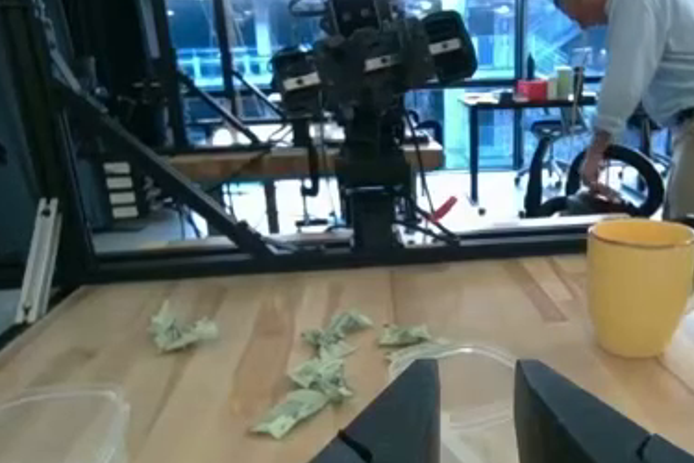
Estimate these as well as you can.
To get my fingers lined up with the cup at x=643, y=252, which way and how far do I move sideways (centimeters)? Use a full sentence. The left/right gap between the gripper fingers and the cup at x=643, y=252 measures 15.2 centimetres right.
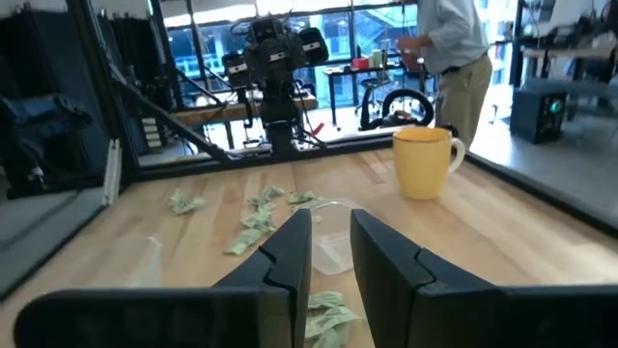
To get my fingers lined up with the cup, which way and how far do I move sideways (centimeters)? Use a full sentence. The left/right gap between the gripper fingers and the cup measures 15.8 centimetres right.
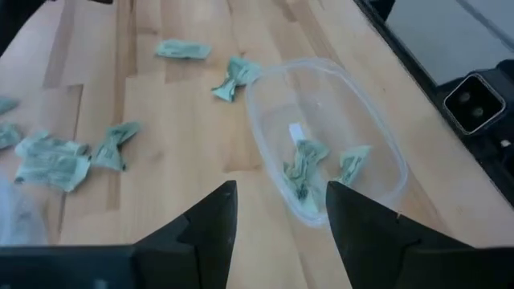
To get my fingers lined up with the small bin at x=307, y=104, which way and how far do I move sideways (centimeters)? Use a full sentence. The left/right gap between the gripper fingers and the small bin at x=307, y=104 measures 4.0 centimetres right.
